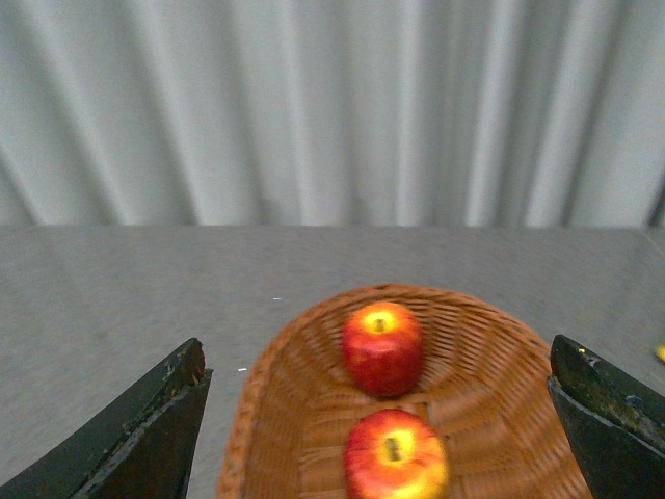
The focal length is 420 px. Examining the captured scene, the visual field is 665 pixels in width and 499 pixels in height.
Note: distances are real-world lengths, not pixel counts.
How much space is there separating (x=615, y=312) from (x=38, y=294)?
699 millimetres

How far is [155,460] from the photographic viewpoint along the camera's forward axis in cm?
7.2

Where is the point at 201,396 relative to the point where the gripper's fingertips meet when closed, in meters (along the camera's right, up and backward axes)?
(-0.039, -0.010, 0.008)

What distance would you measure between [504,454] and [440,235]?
1.130 feet

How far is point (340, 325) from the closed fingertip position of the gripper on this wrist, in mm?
282

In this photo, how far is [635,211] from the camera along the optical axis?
1.844 ft

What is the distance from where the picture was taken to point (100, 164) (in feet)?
2.012

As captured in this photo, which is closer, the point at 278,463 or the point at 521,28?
the point at 278,463

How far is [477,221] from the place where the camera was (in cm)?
60.3

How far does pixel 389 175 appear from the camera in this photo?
596mm

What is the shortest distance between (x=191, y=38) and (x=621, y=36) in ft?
1.668

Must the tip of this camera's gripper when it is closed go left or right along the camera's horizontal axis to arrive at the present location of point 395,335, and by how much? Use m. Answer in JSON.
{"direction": "right", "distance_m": 0.040}

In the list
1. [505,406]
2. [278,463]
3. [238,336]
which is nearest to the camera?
[278,463]

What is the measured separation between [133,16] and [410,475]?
1.922ft

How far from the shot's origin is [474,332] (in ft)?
1.181

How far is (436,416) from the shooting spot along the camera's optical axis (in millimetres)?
335

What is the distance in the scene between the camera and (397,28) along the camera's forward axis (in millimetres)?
482

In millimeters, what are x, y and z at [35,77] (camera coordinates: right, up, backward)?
(-415, 250, -575)

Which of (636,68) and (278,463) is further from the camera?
(636,68)

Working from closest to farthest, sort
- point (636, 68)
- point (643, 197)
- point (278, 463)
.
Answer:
point (278, 463)
point (636, 68)
point (643, 197)

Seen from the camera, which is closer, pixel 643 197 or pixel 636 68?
pixel 636 68

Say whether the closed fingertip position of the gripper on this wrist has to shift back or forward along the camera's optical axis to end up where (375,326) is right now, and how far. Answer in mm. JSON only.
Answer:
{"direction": "forward", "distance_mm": 228}

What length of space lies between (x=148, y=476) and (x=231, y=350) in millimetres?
371

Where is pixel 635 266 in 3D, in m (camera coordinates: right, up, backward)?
(0.370, -0.013, -0.501)

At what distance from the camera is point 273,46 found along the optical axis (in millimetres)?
509

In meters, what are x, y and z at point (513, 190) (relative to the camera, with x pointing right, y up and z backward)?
(0.260, 0.093, -0.592)
